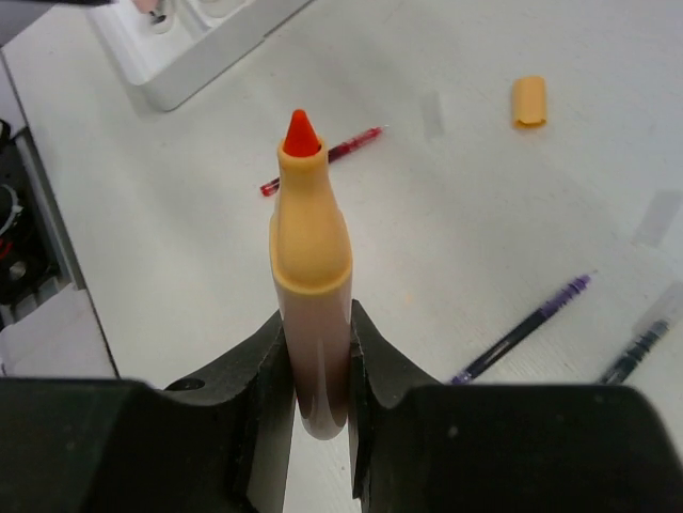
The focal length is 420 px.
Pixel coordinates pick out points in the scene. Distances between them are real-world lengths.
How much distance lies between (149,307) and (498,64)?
36.8 centimetres

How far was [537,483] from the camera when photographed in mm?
30

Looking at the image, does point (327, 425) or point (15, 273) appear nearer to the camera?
point (327, 425)

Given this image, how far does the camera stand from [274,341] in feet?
0.337

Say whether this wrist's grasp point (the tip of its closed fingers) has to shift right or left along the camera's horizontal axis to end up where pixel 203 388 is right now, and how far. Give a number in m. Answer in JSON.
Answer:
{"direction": "left", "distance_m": 0.018}

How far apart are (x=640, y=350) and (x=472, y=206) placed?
144mm

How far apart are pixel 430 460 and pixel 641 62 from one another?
39.6 cm

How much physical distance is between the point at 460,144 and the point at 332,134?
11.2 cm

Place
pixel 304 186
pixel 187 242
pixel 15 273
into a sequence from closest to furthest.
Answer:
pixel 304 186
pixel 187 242
pixel 15 273

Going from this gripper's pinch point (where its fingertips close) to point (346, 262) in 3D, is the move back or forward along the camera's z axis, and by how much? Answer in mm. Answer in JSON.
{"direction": "back", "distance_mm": 73}

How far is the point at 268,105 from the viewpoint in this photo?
0.403 meters

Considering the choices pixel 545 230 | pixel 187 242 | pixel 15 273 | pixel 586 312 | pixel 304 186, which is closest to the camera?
pixel 304 186

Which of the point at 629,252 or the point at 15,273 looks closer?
the point at 629,252

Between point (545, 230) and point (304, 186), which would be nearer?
point (304, 186)

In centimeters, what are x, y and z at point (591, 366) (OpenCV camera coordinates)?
(16.1, 6.6, 26.7)

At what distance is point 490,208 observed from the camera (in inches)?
12.37

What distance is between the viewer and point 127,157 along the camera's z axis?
1.431ft

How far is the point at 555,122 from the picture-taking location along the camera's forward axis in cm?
31.9

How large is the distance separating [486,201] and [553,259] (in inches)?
2.51

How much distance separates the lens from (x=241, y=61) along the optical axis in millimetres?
429

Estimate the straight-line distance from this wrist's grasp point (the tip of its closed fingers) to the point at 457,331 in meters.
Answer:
0.174

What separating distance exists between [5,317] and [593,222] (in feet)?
1.778

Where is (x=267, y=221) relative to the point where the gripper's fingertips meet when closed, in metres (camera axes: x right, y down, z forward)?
(-0.059, -0.052, 0.217)

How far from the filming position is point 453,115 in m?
0.345

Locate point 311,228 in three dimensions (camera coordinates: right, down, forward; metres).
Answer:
(-0.005, -0.006, 0.070)

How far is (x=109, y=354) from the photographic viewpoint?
1.231 ft

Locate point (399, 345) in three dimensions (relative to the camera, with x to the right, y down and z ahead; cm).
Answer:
(4.2, 6.0, 30.4)
